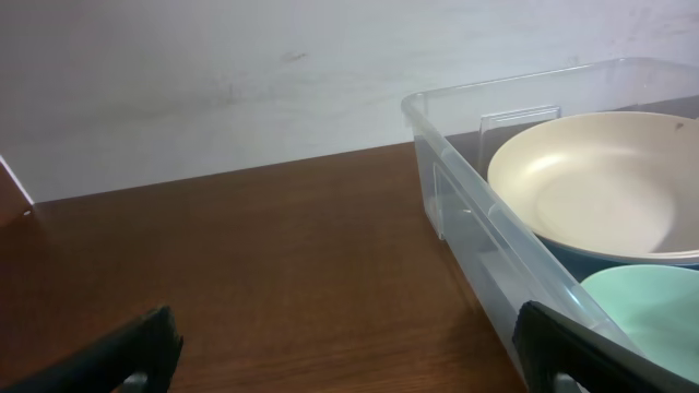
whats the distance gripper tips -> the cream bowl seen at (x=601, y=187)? The gap between the jaw tips and the cream bowl seen at (x=601, y=187) is about 39.0 centimetres.
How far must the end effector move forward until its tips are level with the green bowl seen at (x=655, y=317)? The remaining forward travel before the fingers are even with the green bowl seen at (x=655, y=317) is 10.4 centimetres.
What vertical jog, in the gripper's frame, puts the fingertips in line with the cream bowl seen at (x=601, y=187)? The up/down move of the end effector in its own frame that lines it up with the cream bowl seen at (x=601, y=187) is 8.3 centimetres down.
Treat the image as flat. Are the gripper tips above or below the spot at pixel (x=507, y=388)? The gripper tips appear above the spot at pixel (x=507, y=388) in the image.
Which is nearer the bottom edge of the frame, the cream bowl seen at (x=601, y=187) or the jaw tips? The jaw tips are closer to the bottom edge than the cream bowl seen at (x=601, y=187).
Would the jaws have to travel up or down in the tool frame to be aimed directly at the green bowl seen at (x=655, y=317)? To aim directly at the green bowl seen at (x=655, y=317), the end effector must shift, in its own frame, down.
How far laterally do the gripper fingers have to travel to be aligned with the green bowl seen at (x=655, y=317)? Seen from the wrist camera, the green bowl seen at (x=655, y=317) is offset from the fingertips by 20.3 centimetres to the right.
